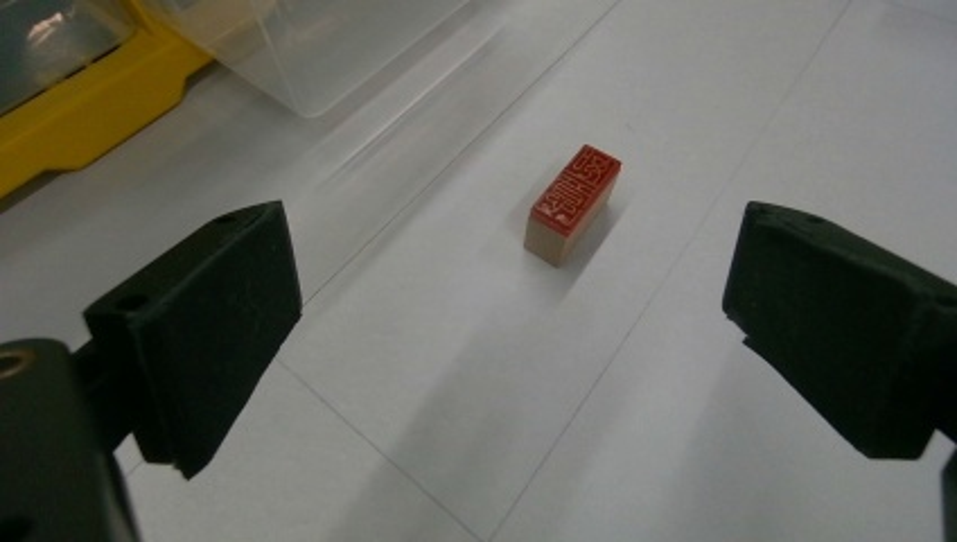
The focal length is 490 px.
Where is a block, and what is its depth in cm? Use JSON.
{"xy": [574, 204], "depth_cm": 15.4}
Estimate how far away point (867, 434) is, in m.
0.068
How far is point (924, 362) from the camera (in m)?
0.062
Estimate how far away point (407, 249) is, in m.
0.173
